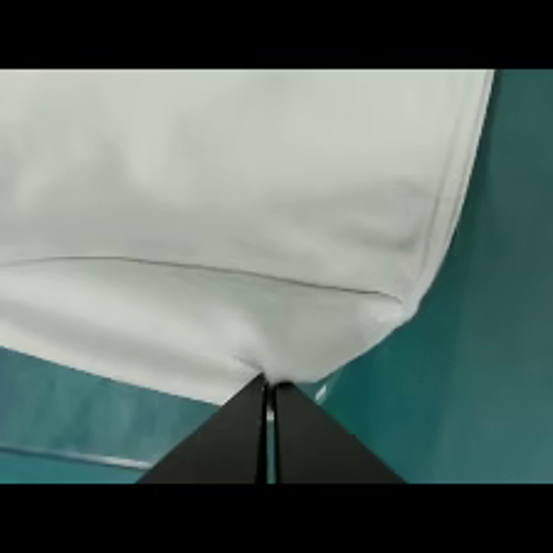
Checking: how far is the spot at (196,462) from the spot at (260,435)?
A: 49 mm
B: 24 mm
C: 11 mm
B
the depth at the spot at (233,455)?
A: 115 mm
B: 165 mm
A
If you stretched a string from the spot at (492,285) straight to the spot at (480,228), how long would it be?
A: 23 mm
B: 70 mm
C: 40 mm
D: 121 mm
A
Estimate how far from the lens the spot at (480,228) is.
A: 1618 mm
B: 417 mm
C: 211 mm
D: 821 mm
C
